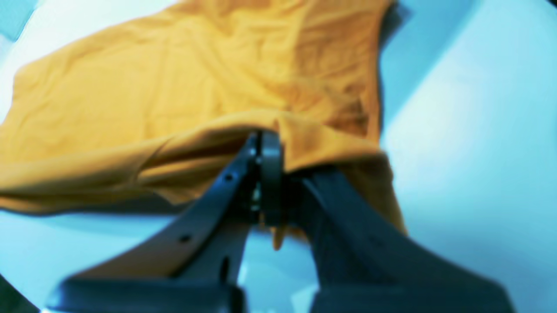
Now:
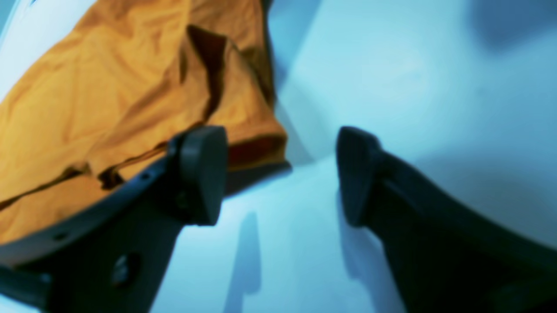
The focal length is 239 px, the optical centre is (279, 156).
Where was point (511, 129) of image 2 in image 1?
out of view
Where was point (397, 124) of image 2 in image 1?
[480, 192]
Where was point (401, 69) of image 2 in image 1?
[494, 145]
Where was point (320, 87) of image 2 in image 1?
[413, 137]
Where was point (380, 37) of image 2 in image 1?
[479, 110]
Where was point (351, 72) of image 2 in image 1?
[446, 133]
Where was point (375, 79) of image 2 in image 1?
[468, 146]
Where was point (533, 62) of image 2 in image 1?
out of view
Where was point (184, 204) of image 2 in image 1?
on the gripper
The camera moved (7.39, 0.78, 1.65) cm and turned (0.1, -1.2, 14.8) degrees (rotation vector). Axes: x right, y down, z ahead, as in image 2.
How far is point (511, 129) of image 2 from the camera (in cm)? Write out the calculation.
Same point in image 1: out of view, so can't triangulate
Depth by eye: about 12.5 cm
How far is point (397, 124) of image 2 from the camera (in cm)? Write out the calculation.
Same point in image 1: (480, 192)
Lens distortion: small
Without the rotation = (480, 192) rotated by (-0.1, 1.2, -14.8) degrees = (491, 139)
Parallax in x = 491 - 397 = 94 px
Pixels from centre = 491 - 279 = 212 px
Depth = (focal length * move right - pixels from centre * move ahead) / parallax = (239 * 7.39 - 212 * 1.65) / 94 = (1766.21 - 349.8) / 94 = 1416.41 / 94 = 15.1 cm
